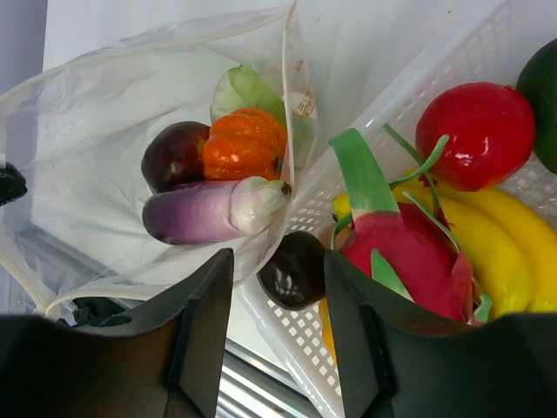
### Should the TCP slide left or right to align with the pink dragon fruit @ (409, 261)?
right

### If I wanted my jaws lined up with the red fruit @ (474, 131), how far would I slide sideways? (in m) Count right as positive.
0.126

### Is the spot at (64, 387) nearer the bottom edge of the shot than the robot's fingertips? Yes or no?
yes

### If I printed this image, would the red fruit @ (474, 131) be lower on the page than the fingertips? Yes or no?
no

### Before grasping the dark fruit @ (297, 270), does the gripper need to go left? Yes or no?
no

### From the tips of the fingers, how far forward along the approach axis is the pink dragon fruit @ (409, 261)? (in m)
0.023

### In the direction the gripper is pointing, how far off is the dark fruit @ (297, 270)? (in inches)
2.3

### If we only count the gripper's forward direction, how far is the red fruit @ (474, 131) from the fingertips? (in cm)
9.8

